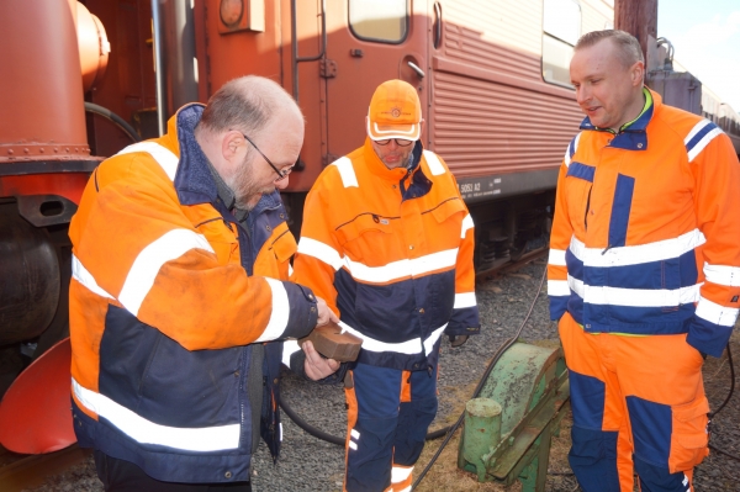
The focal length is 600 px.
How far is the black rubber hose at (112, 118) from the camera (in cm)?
386.5
